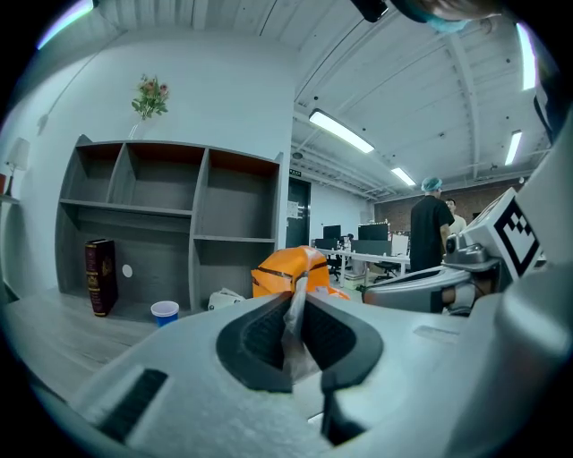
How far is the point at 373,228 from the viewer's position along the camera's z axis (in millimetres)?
2164

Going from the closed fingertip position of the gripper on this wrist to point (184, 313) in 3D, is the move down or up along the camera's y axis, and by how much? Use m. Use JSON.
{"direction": "down", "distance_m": 0.243}

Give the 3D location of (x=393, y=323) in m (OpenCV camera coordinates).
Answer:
(0.048, 0.044, 0.045)

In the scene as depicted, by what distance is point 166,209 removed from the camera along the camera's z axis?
30.3 centimetres

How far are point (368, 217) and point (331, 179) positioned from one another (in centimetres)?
229.0

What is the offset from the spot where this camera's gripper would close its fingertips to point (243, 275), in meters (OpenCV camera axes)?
(-0.190, 0.138, 0.395)

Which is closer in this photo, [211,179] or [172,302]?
[172,302]

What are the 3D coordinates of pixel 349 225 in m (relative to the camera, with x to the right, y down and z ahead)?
(2.033, -0.072, 4.303)

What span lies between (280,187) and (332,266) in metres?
3.360

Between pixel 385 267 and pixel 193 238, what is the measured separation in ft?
10.915

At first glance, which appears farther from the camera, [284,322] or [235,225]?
[235,225]

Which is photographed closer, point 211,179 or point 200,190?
point 200,190

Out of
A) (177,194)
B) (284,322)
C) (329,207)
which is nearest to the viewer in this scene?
(284,322)

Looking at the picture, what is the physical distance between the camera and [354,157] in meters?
2.728

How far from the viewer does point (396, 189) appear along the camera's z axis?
151.09 inches

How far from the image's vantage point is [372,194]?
14.618 feet

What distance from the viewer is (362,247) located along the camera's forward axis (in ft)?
7.427

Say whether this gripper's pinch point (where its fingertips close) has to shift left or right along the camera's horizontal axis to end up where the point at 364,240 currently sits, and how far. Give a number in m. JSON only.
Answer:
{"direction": "right", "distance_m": 1.350}

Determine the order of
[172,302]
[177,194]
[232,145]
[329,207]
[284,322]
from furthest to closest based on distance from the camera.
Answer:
[329,207]
[232,145]
[177,194]
[172,302]
[284,322]

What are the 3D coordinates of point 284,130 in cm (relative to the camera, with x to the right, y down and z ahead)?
(-2.5, -52.0, 62.5)

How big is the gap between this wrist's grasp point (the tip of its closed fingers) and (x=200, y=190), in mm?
400

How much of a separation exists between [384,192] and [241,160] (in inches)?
206.67

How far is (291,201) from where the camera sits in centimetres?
373.0

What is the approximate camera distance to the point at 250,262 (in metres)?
0.522

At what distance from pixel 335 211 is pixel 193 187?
13.360 ft

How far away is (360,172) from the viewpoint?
321.2 cm

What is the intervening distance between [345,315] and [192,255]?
406 mm
